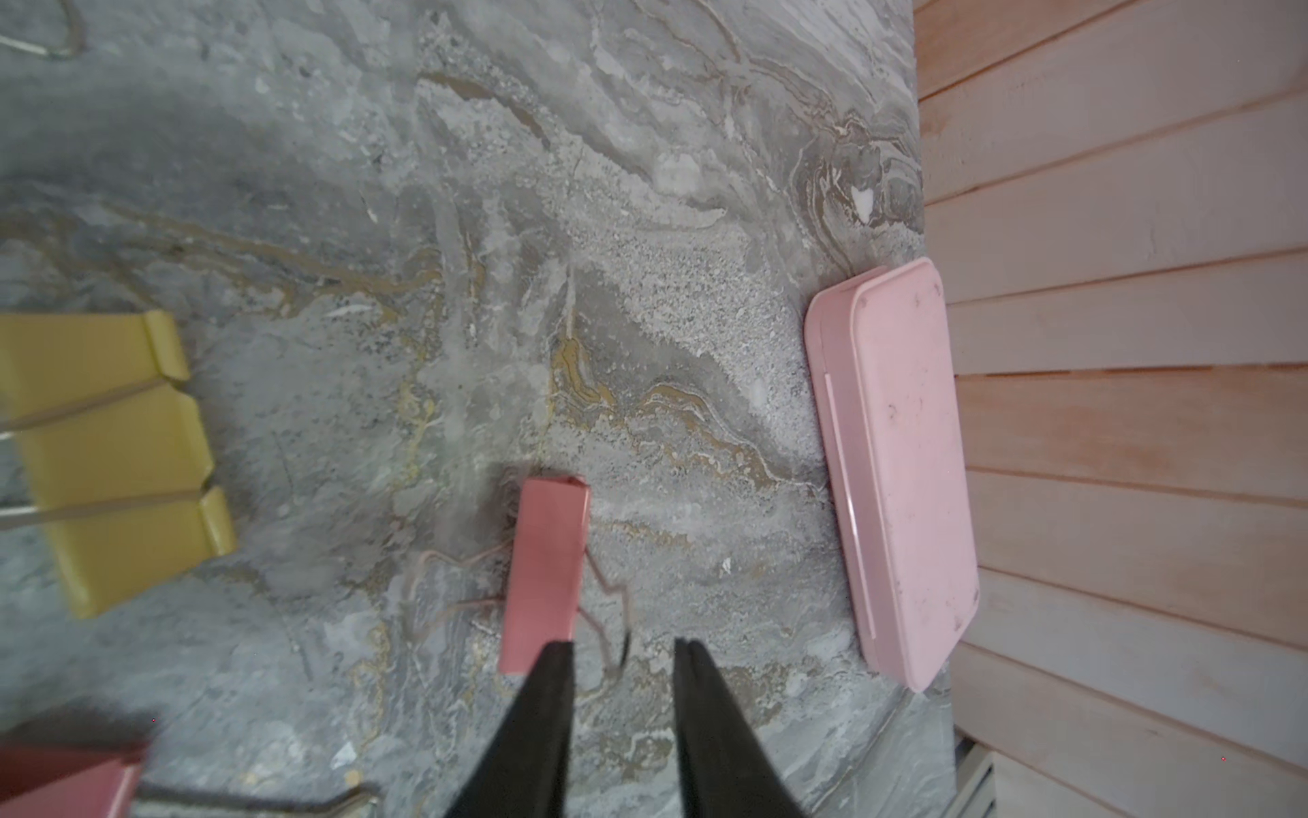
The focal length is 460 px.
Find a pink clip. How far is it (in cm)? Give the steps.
Location: (546, 566)
Opposite edges: (509, 572), (583, 581)
Size in pixels = √((583 − 509)² + (581 − 572)²) = 75 px
Real size ≈ 2.2 cm
Distance = focal length × real size / size in pixels = 460 × 2.2 / 75 = 13.5 cm
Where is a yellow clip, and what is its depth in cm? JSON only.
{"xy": [106, 454], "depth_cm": 8.7}
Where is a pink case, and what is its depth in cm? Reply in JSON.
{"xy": [894, 467], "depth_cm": 22.0}
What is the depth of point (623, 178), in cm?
16.6
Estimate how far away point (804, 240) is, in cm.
22.4
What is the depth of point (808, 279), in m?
0.227
